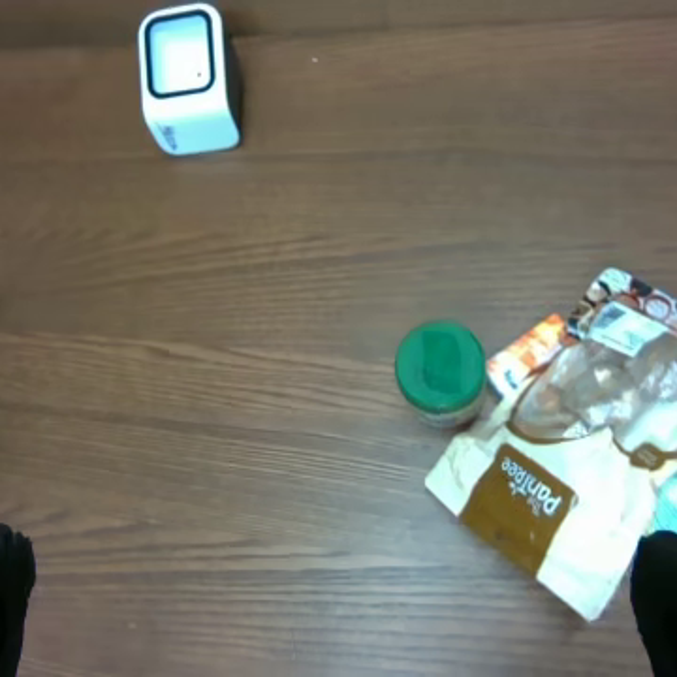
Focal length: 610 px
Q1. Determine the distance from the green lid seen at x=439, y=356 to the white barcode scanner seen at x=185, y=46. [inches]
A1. 16.3 in

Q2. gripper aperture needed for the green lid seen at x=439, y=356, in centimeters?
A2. 6.3 cm

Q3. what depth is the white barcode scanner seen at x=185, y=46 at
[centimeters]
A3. 60.5 cm

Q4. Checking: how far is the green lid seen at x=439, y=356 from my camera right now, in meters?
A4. 0.441 m

